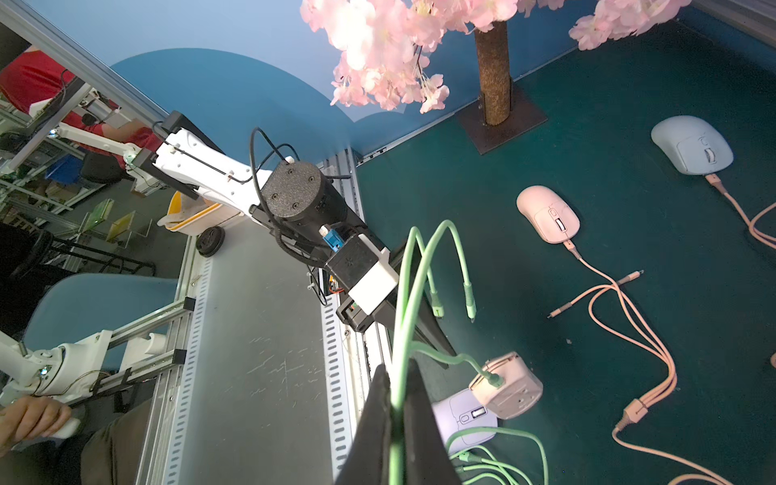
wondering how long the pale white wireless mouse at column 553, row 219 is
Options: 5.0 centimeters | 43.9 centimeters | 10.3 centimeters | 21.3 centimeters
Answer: 10.3 centimeters
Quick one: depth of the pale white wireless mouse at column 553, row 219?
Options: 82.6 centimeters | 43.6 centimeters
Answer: 43.6 centimeters
